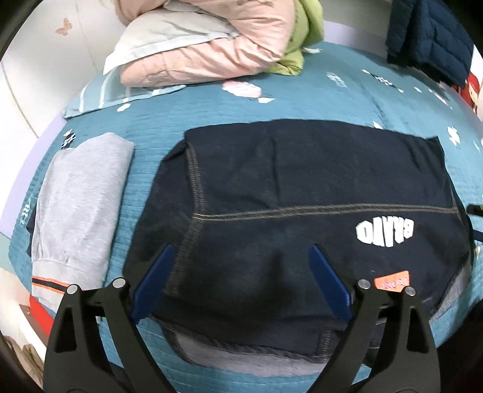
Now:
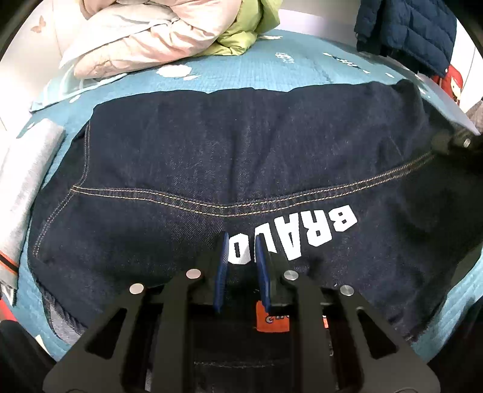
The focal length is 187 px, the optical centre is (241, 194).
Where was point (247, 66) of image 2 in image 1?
[313, 91]
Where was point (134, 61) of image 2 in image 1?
[196, 74]
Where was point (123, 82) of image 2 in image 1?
[184, 94]
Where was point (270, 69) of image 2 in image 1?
[332, 96]
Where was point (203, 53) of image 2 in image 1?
[264, 71]
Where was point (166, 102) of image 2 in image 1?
[267, 133]
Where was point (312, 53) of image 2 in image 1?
[355, 73]
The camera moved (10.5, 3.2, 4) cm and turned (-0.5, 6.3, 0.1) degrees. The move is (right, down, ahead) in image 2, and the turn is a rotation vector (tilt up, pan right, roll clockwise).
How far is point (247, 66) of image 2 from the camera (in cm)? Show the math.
Same point in image 1: (313, 91)
Lens distortion: too large to triangulate
Estimated depth: about 31.9 cm
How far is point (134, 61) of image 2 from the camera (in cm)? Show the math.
Same point in image 1: (196, 74)
Lens distortion: too large to triangulate
Estimated depth: about 29.0 cm
